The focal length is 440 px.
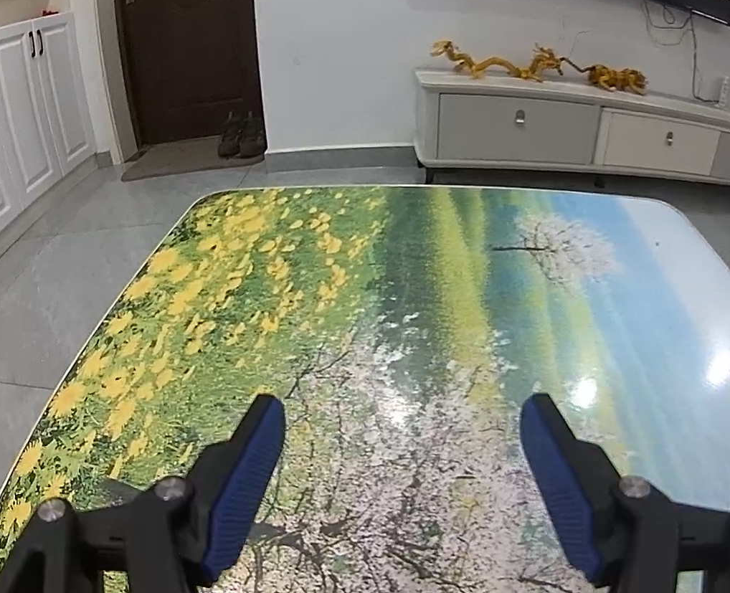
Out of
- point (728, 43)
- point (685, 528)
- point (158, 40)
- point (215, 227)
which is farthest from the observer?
point (158, 40)

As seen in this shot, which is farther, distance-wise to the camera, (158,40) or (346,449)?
(158,40)

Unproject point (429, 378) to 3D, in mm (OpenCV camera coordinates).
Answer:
(40, 51, 268)

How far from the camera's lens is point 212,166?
190.7 centimetres

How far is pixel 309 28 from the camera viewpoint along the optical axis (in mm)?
1416

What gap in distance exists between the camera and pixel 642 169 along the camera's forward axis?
139.2cm

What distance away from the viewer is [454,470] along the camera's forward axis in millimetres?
217

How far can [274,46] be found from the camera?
1463 millimetres

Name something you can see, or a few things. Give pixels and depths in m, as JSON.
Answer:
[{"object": "low white cabinet", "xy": [597, 132], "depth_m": 1.324}, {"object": "glossy table", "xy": [444, 303], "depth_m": 0.325}]

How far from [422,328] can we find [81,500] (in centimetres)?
25.5

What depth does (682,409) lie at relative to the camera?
22.4cm

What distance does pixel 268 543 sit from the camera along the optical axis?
0.618 feet

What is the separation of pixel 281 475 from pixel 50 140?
2284 millimetres

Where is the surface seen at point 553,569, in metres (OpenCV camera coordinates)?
(0.085, 0.130, 0.164)

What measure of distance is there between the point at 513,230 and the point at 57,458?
426 mm

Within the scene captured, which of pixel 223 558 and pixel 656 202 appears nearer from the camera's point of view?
pixel 223 558

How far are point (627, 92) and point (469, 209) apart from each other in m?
1.43

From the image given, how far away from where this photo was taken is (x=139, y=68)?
2033 mm
